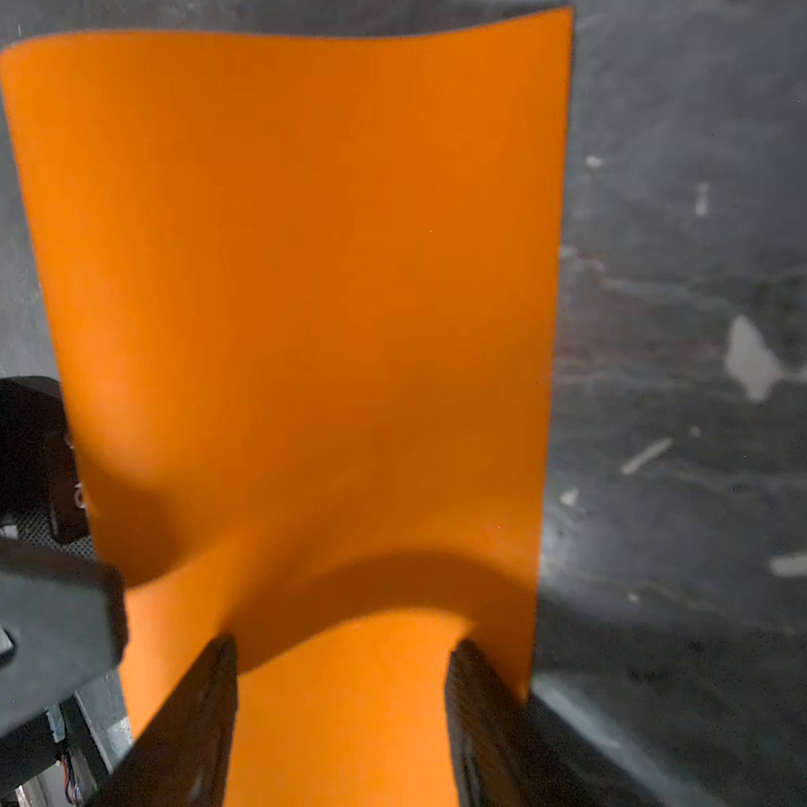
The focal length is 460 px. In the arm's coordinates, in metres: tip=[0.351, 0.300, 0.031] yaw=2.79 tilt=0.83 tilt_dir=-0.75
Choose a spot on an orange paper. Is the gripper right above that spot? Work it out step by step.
Orange paper: at (296, 203)
Going straight down, the gripper lands at: (338, 661)
Error right in the picture ≈ 0.001 m
Error up in the picture ≈ 0.082 m
Picture right, in the arm's axes = (cos(yaw), sin(yaw)) = (cos(2.79), sin(2.79)) = (-0.939, 0.344)
Picture up, in the arm's axes = (-sin(yaw), cos(yaw)) = (-0.344, -0.939)
Move = error right * picture right + error up * picture up = 0.001 * (-0.939, 0.344) + 0.082 * (-0.344, -0.939) = (-0.029, -0.077) m
New position = tip + move = (0.351, 0.300) + (-0.029, -0.077) = (0.322, 0.223) m
Distance to move = sqrt((-0.029)^2 + (-0.077)^2) = 0.082 m
Lined up (within 0.02 m)? 0.082 >= 0.02, so no
